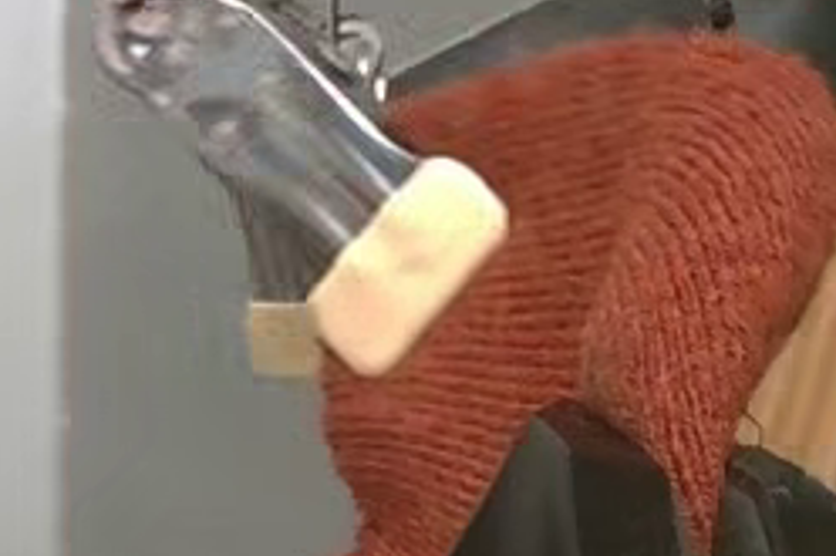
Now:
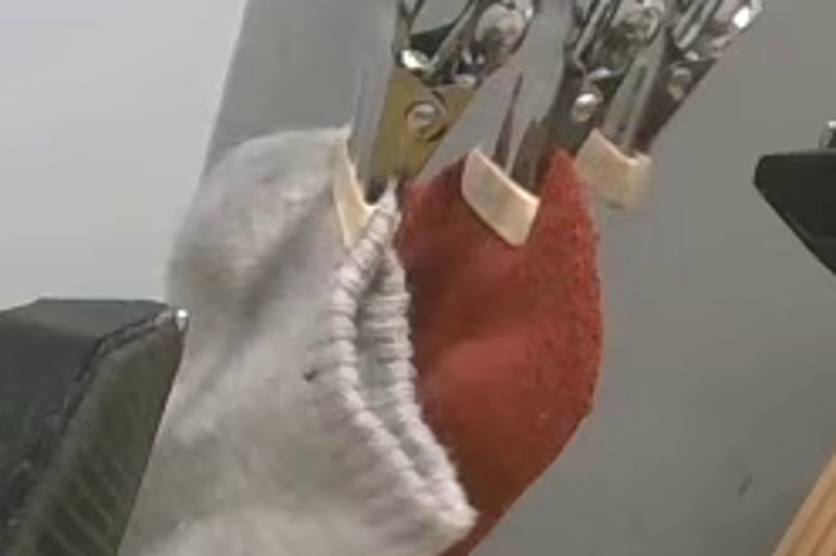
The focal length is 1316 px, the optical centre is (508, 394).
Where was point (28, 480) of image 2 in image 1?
on the gripper
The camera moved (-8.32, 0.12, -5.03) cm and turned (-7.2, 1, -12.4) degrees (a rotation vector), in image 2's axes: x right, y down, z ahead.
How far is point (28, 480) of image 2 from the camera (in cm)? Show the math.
Match in image 1: it moves with the camera, so can't triangulate
Depth ≈ 7.0 cm
